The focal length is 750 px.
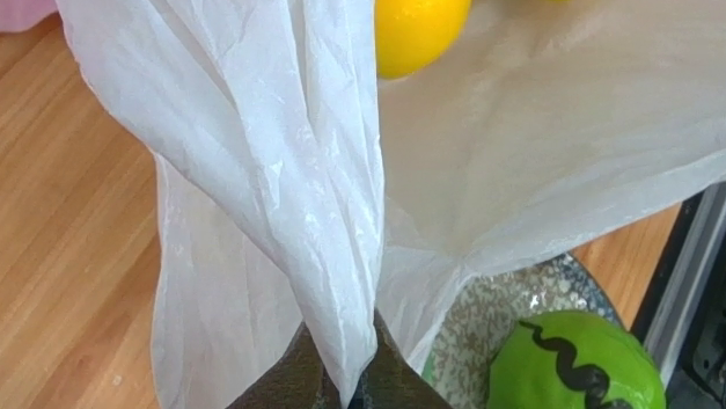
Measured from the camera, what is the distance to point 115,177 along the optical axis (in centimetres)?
29.4

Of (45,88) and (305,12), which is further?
(45,88)

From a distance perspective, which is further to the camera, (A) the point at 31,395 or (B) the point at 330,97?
(A) the point at 31,395

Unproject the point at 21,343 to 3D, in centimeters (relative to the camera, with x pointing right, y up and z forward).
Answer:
(-12.4, -5.1, 26.9)

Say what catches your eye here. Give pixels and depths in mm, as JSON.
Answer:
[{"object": "plastic bag", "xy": [241, 60], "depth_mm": 112}]

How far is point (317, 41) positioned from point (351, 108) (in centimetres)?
1.2

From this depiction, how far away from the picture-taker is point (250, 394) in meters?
0.093

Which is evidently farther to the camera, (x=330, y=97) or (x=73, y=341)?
(x=73, y=341)

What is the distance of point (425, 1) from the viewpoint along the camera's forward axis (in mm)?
303

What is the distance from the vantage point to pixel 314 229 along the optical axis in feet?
0.360

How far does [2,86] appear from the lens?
0.273 m

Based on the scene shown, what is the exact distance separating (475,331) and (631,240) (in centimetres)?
15.1

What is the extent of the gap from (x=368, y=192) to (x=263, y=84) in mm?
23

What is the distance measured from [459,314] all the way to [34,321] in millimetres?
198

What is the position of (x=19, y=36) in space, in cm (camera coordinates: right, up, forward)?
(-12.8, 6.2, 27.7)

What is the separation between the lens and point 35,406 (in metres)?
0.270

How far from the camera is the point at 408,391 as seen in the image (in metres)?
0.095

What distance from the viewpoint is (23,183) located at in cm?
27.4
